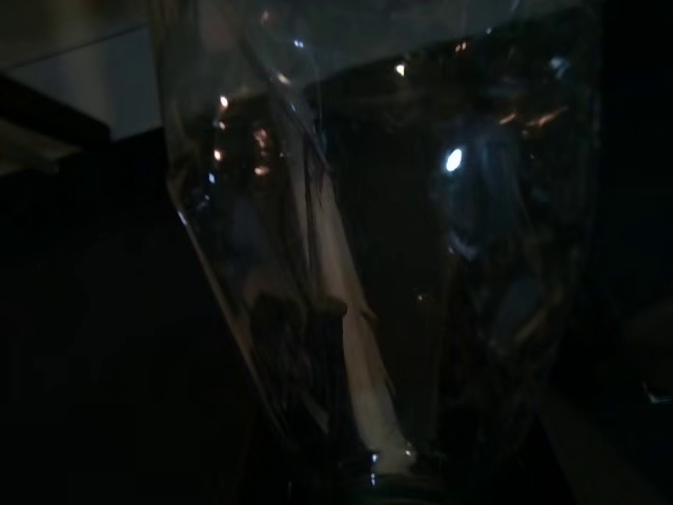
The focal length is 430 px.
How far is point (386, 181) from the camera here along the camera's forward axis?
0.144 meters
